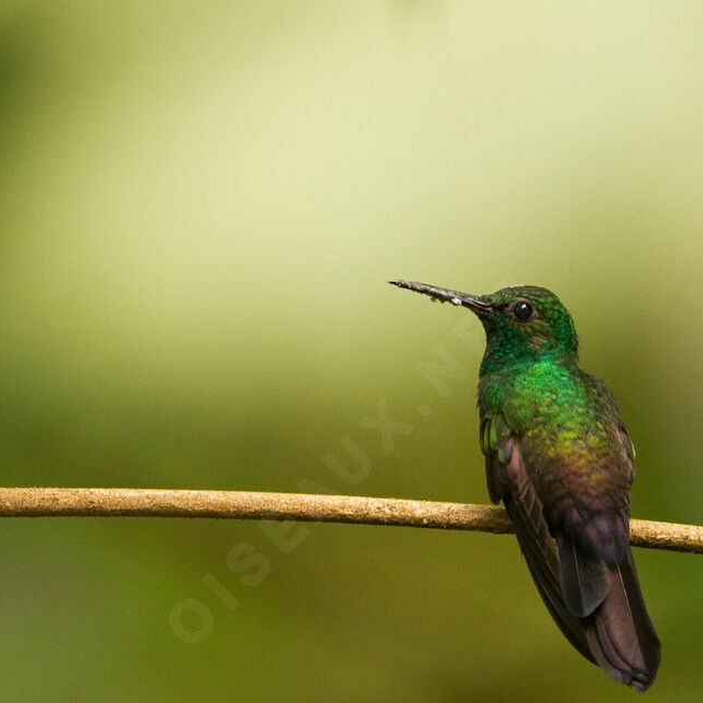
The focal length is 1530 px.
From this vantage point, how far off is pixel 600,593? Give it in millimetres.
I'd say 278 millimetres.
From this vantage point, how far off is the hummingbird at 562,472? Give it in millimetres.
I'd say 302 millimetres.
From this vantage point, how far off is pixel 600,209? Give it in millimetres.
I'd say 361 millimetres.
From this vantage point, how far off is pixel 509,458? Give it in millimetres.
I'd say 310 millimetres.
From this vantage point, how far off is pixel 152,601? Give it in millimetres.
I'd say 331 millimetres.
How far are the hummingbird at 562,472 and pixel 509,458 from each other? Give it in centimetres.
Approximately 1.2 centimetres.
